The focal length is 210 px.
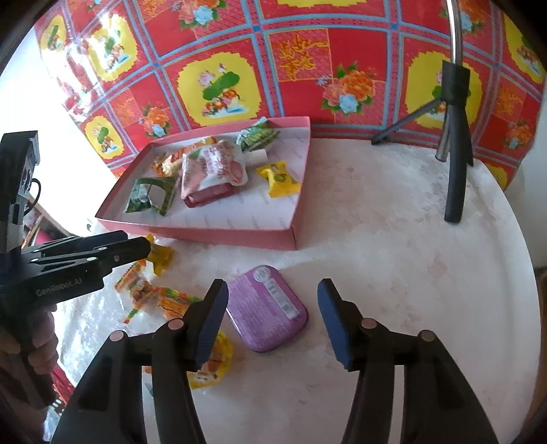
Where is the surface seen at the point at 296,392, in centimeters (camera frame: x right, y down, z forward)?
(1.4, 10.9, 10.8)

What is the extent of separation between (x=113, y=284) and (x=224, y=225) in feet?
0.51

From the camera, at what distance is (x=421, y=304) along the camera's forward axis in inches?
4.80

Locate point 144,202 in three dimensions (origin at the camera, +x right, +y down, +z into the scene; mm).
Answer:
(-154, -31, 214)

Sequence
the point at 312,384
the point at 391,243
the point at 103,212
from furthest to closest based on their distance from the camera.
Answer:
1. the point at 103,212
2. the point at 391,243
3. the point at 312,384

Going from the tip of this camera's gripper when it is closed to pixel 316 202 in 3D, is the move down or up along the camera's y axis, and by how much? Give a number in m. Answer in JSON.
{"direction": "up", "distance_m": 0.061}

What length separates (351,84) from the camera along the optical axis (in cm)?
18.7

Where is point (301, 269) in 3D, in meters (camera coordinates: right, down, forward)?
(0.020, 0.032, 0.159)

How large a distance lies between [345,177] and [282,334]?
0.535 ft

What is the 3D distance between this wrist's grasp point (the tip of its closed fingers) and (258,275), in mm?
20

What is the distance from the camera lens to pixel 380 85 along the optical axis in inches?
6.98

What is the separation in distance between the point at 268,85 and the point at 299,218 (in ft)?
0.56

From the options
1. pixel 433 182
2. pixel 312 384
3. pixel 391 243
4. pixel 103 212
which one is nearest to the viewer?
pixel 312 384

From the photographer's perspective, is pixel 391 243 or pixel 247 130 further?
pixel 247 130

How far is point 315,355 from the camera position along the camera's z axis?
121 mm

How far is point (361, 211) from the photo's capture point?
0.18m

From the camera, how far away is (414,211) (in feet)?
0.55

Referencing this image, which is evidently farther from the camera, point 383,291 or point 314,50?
point 314,50

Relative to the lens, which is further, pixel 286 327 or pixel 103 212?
pixel 103 212

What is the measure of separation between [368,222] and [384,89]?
0.533 feet

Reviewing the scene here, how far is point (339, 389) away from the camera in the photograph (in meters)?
0.10

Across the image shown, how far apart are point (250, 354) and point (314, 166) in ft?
0.64

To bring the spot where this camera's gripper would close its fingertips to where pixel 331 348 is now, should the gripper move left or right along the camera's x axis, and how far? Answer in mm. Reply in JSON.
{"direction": "right", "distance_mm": 37}

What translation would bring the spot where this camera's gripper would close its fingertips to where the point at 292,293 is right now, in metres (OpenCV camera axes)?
(0.011, 0.007, 0.006)

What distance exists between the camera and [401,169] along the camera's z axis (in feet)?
0.66

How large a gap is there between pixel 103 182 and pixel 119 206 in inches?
12.84

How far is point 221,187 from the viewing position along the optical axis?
0.671ft
